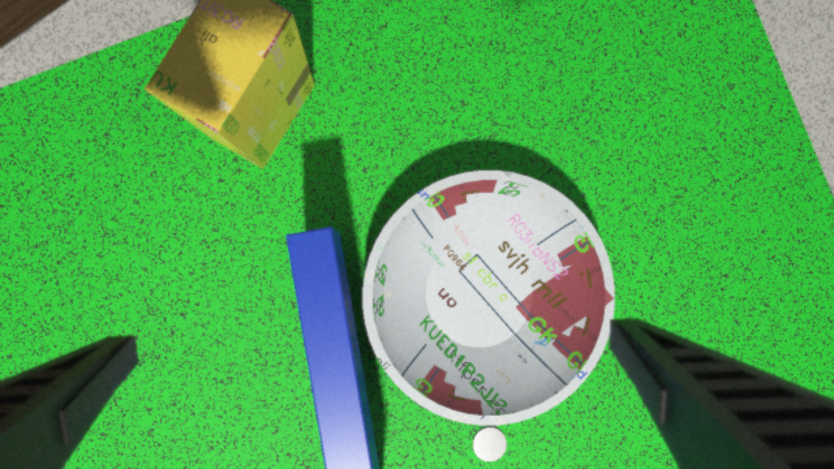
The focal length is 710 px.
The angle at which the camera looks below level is 86 deg.
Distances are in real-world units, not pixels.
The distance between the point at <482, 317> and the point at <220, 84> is 196 millimeters.
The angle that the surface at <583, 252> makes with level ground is 55 deg.
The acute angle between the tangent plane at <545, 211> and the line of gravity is 37 deg.
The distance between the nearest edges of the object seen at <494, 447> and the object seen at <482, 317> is 31 millimeters.
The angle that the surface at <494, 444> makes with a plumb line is 90 deg.
